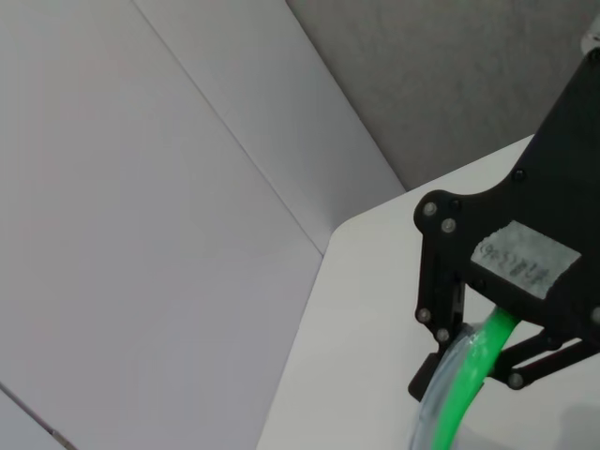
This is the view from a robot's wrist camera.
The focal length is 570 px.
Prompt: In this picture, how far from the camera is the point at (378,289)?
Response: The distance from the camera to the point at (378,289) comes out to 586 mm.

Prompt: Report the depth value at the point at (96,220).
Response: The point at (96,220) is at a depth of 448 mm.

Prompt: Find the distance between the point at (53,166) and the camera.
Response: Relative to the camera, the point at (53,166) sits at a depth of 433 mm.

